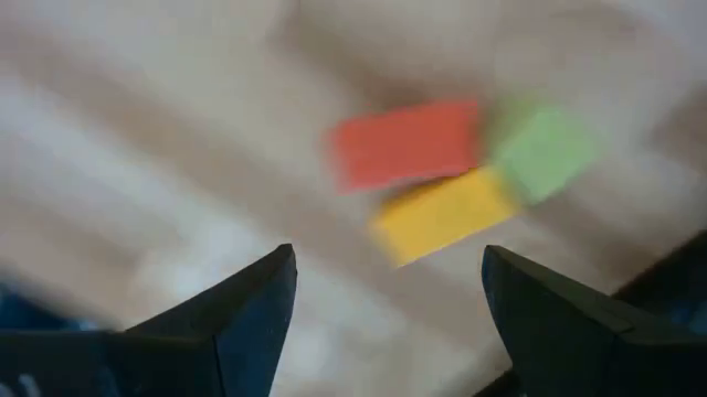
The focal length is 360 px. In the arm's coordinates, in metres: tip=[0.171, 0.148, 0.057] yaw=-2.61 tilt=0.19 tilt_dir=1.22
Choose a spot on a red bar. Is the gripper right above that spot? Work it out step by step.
Red bar: at (408, 140)
Going straight down, the gripper lands at: (400, 189)
Error right in the picture ≈ 0.002 m
Error up in the picture ≈ 0.021 m
Picture right, in the arm's axes = (cos(yaw), sin(yaw)) = (cos(-2.61), sin(-2.61)) = (-0.862, -0.507)
Picture up, in the arm's axes = (-sin(yaw), cos(yaw)) = (0.507, -0.862)
Move = error right × picture right + error up × picture up = 0.002 × (-0.862, -0.507) + 0.021 × (0.507, -0.862) = (0.009, -0.019) m
Goal = tip + move = (0.171, 0.148) + (0.009, -0.019) = (0.180, 0.129) m
Distance to move = √(0.009² + (-0.019)²) = 0.021 m
Lined up (within 0.02 m)? 0.021 ≥ 0.02, so no
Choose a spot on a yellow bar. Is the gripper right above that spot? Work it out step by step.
Yellow bar: at (444, 213)
Going straight down, the gripper lands at: (400, 189)
Error right in the picture ≈ 0.021 m
Error up in the picture ≈ -0.012 m
Picture right, in the arm's axes = (cos(yaw), sin(yaw)) = (cos(-2.61), sin(-2.61)) = (-0.862, -0.507)
Picture up, in the arm's axes = (-sin(yaw), cos(yaw)) = (0.507, -0.862)
Move = error right × picture right + error up × picture up = 0.021 × (-0.862, -0.507) + (-0.012) × (0.507, -0.862) = (-0.024, 0.000) m
Goal = tip + move = (0.171, 0.148) + (-0.024, 0.000) = (0.147, 0.148) m
Distance to move = √((-0.024)² + 0.000²) = 0.024 m
Lined up (within 0.02 m)? 0.024 ≥ 0.02, so no
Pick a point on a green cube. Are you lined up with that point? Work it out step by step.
Green cube: at (542, 149)
Going straight down, the gripper lands at: (400, 189)
Error right in the picture ≈ 0.062 m
Error up in the picture ≈ 0.015 m
Picture right, in the arm's axes = (cos(yaw), sin(yaw)) = (cos(-2.61), sin(-2.61)) = (-0.862, -0.507)
Picture up, in the arm's axes = (-sin(yaw), cos(yaw)) = (0.507, -0.862)
Move = error right × picture right + error up × picture up = 0.062 × (-0.862, -0.507) + 0.015 × (0.507, -0.862) = (-0.046, -0.044) m
Goal = tip + move = (0.171, 0.148) + (-0.046, -0.044) = (0.125, 0.104) m
Distance to move = √((-0.046)² + (-0.044)²) = 0.064 m
Lined up (within 0.02 m)? 0.064 ≥ 0.02, so no
